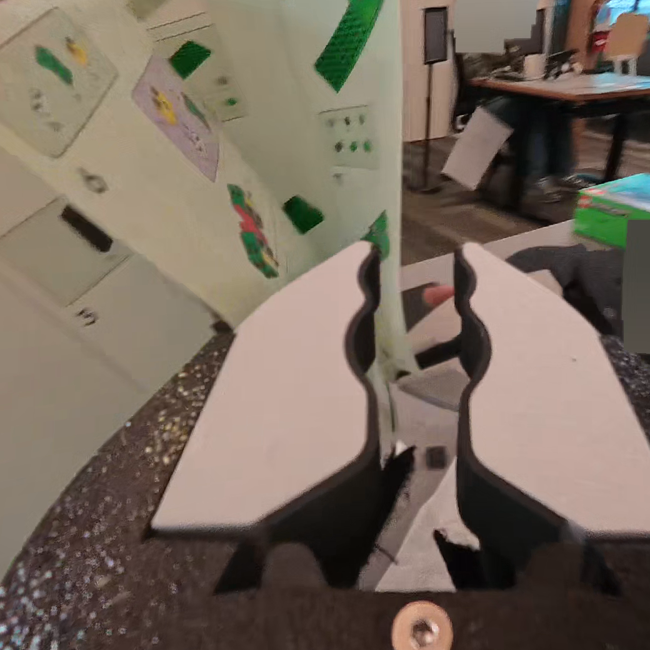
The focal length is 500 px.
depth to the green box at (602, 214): 76.3 centimetres
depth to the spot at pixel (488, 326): 9.3 centimetres
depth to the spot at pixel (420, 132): 453.6 centimetres
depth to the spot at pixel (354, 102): 17.4 centimetres
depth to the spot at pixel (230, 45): 22.1 centimetres
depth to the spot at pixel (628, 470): 6.5 centimetres
